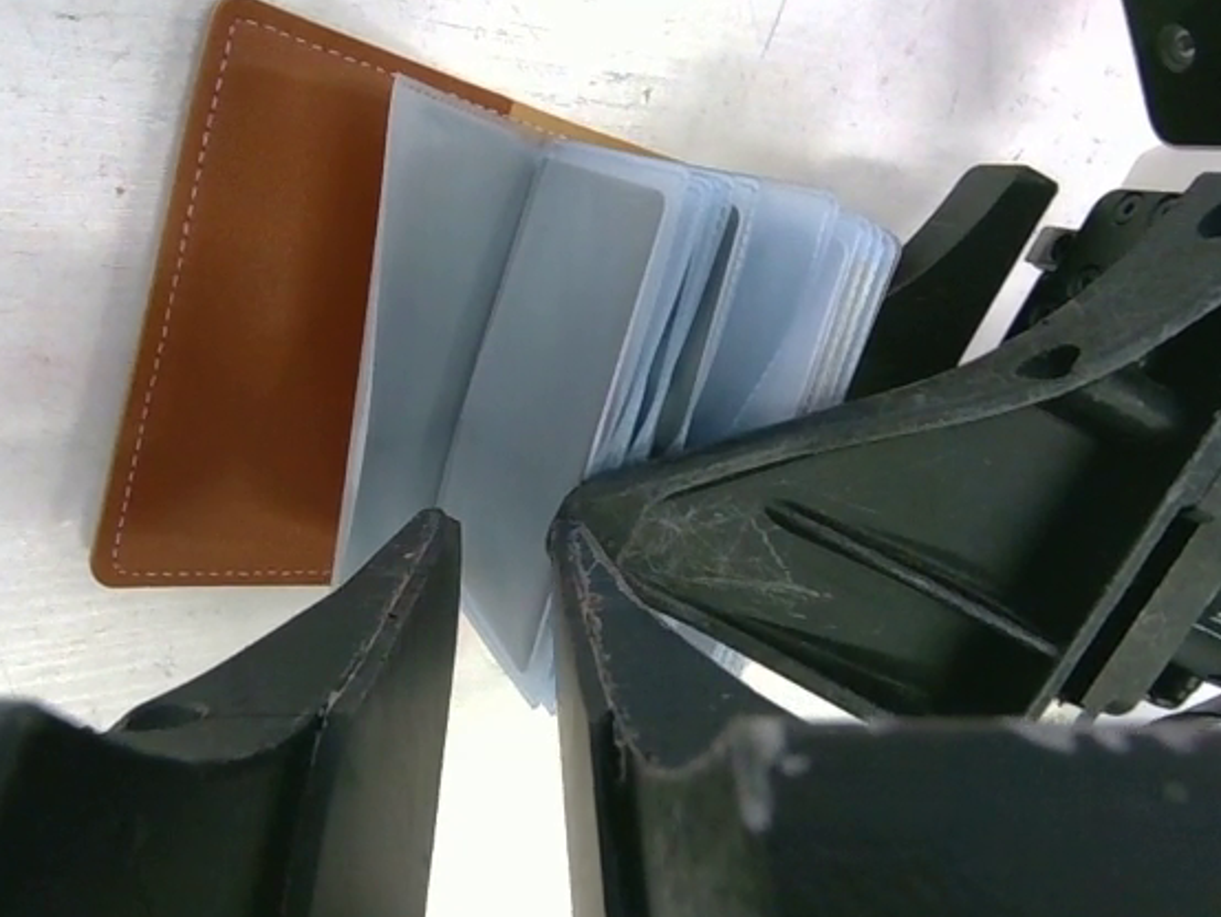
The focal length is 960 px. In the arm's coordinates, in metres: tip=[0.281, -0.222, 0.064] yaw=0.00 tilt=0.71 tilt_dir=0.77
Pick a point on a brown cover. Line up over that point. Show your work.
Brown cover: pixel (223, 503)
Where the gripper would land: (410, 457)
Error right in the image ≈ -0.030 m
Error up in the image ≈ -0.011 m
Image right, in the arm's axes = (cos(yaw), sin(yaw)) = (cos(0.00), sin(0.00)) = (1.000, 0.000)
Image up, in the arm's axes = (-sin(yaw), cos(yaw)) = (0.000, 1.000)
Move = error right × image right + error up × image up = -0.030 × (1.000, 0.000) + (-0.011) × (0.000, 1.000) = (-0.030, -0.011) m
Goal = tip + move = (0.281, -0.222) + (-0.030, -0.011) = (0.251, -0.233) m
Length of the move = √((-0.030)² + (-0.011)²) = 0.032 m
Lined up before moving (within 0.02 m)? 0.032 ≥ 0.02, so no
